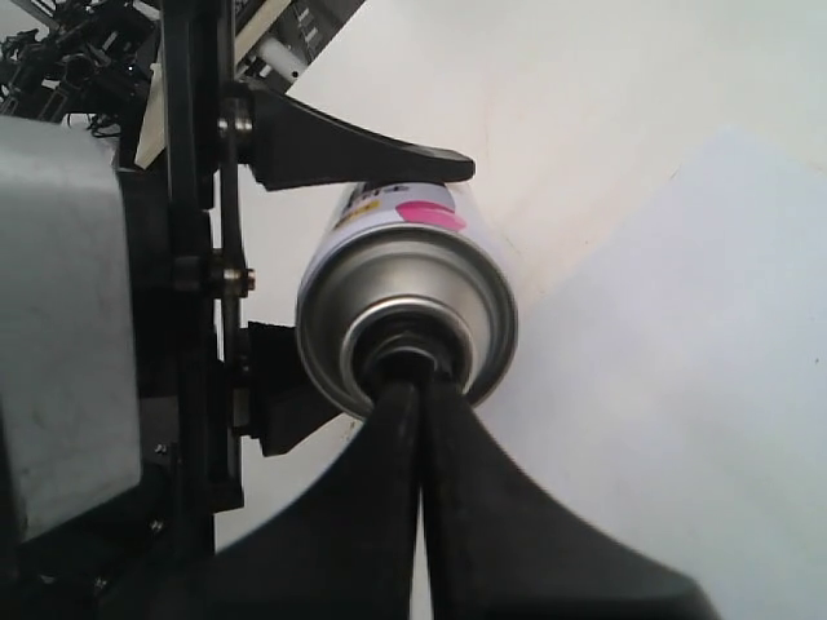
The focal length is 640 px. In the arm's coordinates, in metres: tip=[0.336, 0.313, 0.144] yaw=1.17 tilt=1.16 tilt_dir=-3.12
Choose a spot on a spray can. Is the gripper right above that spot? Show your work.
Spray can: pixel (406, 274)
Where the gripper would land: (732, 595)
Gap right in the image ≈ -0.003 m
Gap up in the image ≈ 0.045 m
Image right, in the arm's axes = (cos(yaw), sin(yaw)) = (cos(1.17), sin(1.17)) = (0.390, 0.921)
Image up, in the arm's axes = (-sin(yaw), cos(yaw)) = (-0.921, 0.390)
Move = gap right × image right + gap up × image up = -0.003 × (0.390, 0.921) + 0.045 × (-0.921, 0.390) = (-0.043, 0.015) m
Goal = tip + move = (0.336, 0.313) + (-0.043, 0.015) = (0.293, 0.328) m
Length of the move = √((-0.043)² + 0.015²) = 0.046 m
Lined up (within 0.02 m)? 0.046 ≥ 0.02, so no
